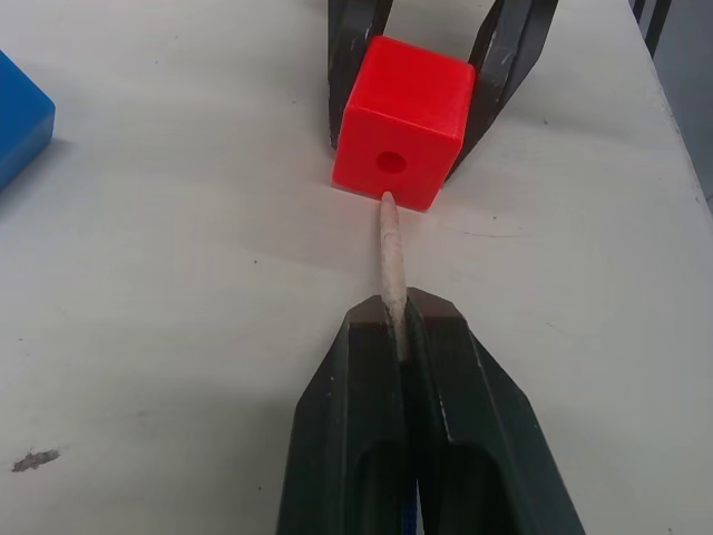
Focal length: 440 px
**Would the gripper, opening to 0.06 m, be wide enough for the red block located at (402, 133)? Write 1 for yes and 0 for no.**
1

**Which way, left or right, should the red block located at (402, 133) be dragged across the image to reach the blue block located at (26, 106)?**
left

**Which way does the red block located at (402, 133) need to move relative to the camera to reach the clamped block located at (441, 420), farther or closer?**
closer

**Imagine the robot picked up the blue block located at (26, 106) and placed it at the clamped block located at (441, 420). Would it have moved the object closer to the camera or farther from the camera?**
closer

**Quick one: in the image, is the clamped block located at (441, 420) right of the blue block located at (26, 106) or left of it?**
right

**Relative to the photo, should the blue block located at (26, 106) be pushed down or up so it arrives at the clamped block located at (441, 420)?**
down

